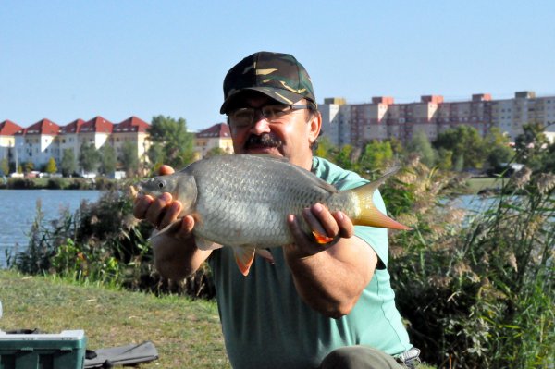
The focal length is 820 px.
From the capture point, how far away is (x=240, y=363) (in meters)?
3.14

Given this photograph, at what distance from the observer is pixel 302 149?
312 cm

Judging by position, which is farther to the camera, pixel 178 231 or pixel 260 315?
pixel 260 315

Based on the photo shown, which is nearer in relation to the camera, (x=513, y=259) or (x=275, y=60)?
(x=275, y=60)

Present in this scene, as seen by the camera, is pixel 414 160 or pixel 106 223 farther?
pixel 106 223

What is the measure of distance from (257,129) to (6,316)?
4026 millimetres

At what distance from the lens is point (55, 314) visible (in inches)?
252

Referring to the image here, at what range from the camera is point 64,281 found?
320 inches

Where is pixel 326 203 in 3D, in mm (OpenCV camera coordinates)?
(143, 56, 2367)

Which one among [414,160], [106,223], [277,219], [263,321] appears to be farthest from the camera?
[106,223]

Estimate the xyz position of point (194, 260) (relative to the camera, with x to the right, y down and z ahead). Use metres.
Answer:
(-0.31, 0.28, 3.02)

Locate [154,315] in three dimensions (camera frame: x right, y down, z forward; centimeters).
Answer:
(-97, 104, 649)

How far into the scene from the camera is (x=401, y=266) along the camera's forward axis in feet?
21.0

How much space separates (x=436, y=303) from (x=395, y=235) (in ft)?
2.07

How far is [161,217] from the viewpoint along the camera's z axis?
7.94 feet

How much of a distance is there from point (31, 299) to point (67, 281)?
4.00 feet

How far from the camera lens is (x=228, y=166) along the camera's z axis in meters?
2.41

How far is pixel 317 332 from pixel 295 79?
0.98 m

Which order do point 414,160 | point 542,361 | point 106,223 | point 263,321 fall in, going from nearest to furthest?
point 263,321, point 542,361, point 414,160, point 106,223

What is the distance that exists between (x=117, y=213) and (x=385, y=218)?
678 cm

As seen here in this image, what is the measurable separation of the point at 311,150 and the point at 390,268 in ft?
10.9

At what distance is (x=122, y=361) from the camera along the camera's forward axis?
4.95 meters

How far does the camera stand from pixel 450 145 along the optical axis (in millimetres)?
68625
